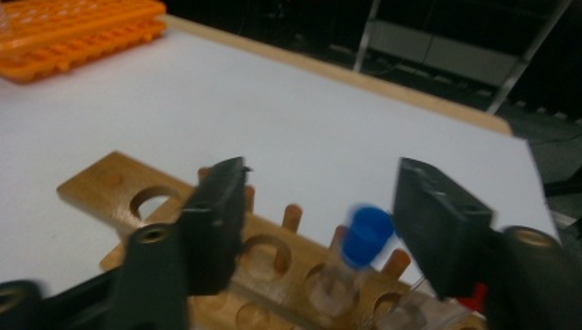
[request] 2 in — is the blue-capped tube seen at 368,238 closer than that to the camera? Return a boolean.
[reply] False
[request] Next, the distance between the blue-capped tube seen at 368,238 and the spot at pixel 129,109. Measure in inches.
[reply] 13.3 in
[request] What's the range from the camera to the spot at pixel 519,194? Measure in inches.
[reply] 12.3 in
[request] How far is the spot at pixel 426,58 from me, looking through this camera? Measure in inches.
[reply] 62.9 in
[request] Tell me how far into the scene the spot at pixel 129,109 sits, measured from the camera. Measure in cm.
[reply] 33.7 cm
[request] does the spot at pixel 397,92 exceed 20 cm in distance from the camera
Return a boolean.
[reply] True
